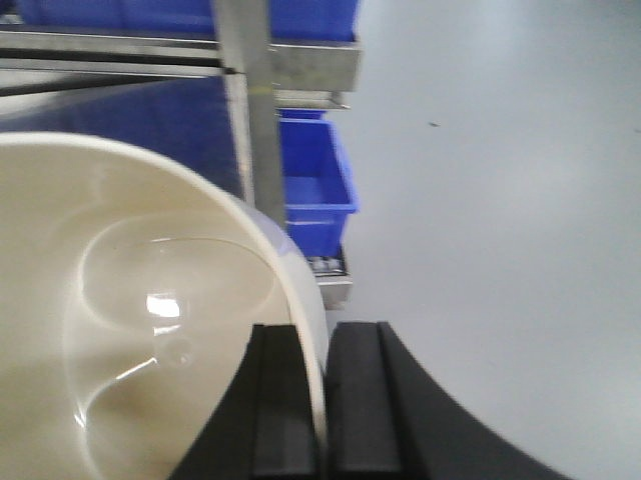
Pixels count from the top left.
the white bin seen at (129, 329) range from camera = 0.17 m
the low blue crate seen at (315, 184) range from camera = 1.47 m
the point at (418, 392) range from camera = 0.08 m
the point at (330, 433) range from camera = 0.08 m
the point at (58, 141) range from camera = 0.11 m
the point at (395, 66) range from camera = 2.21 m
